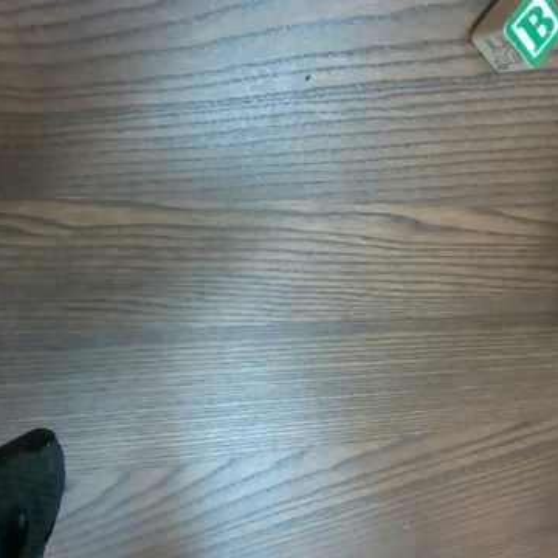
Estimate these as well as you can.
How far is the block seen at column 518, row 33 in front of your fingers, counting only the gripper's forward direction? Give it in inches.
8.6 inches
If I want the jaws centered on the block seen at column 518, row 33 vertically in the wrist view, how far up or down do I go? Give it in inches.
Up by 2.9 inches
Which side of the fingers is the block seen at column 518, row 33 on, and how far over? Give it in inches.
Right by 4.1 inches
